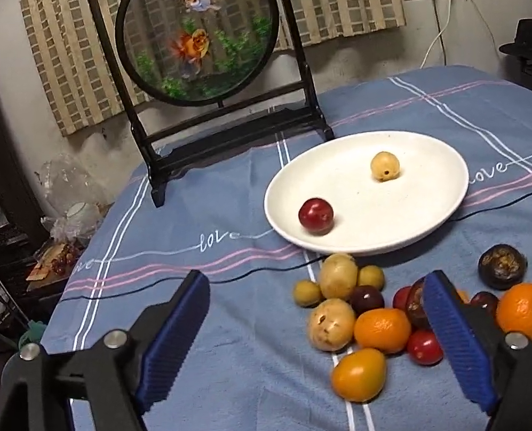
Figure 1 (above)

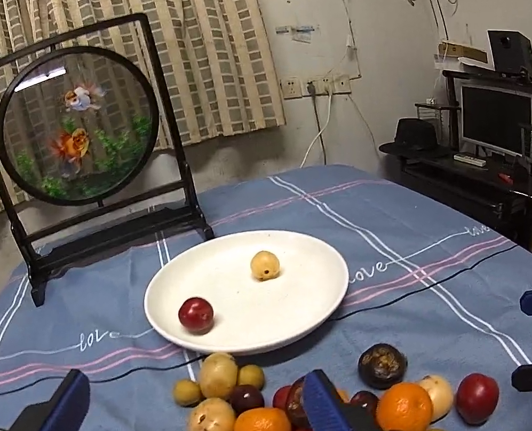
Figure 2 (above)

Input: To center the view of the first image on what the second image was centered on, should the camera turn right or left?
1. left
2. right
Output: 2
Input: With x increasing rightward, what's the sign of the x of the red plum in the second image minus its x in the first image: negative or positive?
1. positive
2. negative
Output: 2
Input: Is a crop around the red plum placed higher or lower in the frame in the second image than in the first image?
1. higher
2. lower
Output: 2
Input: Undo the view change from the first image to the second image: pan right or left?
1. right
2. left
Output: 2
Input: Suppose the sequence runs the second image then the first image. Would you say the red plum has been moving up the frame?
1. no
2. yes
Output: 2
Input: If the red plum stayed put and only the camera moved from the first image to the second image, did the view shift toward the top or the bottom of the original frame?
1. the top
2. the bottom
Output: 1
